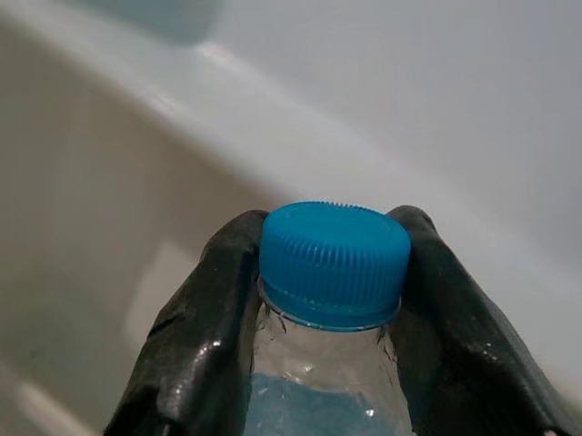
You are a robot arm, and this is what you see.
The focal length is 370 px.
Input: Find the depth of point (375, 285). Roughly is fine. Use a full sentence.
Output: The photo places point (375, 285) at a depth of 3 inches.
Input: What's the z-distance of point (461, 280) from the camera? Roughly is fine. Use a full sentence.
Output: The camera is separated from point (461, 280) by 3 inches.
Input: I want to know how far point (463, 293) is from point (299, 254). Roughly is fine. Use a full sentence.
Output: The direct distance between point (463, 293) and point (299, 254) works out to 1 inch.
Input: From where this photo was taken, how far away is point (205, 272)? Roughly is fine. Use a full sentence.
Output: The camera is separated from point (205, 272) by 3 inches.
